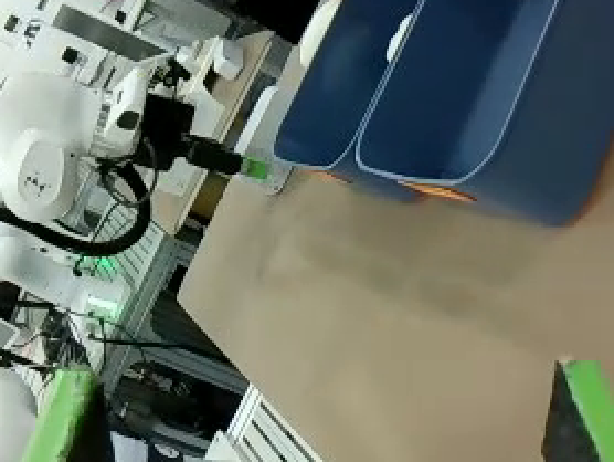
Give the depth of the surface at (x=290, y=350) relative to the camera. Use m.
The range from the camera to the surface at (x=290, y=350) is 0.829 meters.
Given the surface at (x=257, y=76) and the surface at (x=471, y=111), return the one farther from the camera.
As for the surface at (x=257, y=76) and the surface at (x=471, y=111), the farther away is the surface at (x=257, y=76).
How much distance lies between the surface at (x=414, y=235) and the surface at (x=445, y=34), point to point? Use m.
Straight-line distance, the surface at (x=414, y=235) to the surface at (x=445, y=34): 0.181 meters.
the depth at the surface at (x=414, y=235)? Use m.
The distance between the camera and the surface at (x=414, y=235) comes out to 0.714 meters.
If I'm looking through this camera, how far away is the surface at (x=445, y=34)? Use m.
In camera coordinates, the surface at (x=445, y=34) has a depth of 0.672 meters.
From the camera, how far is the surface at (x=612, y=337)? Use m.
Measured from the camera, the surface at (x=612, y=337) is 0.463 meters away.
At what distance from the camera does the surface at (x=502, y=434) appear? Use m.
Looking through the camera, the surface at (x=502, y=434) is about 0.510 meters away.
